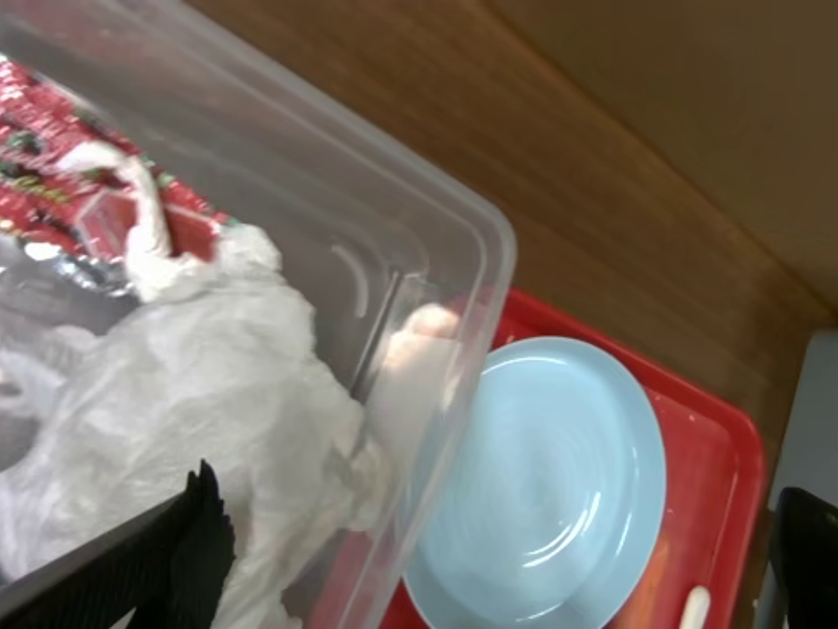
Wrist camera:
How far are the fingers' ends from the red tray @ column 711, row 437, in centimeters? No need to be exact.
37 centimeters.
How far are the fingers' ends from the pale-blue plate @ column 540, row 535, in centimeters? No need to be exact.
27 centimeters.
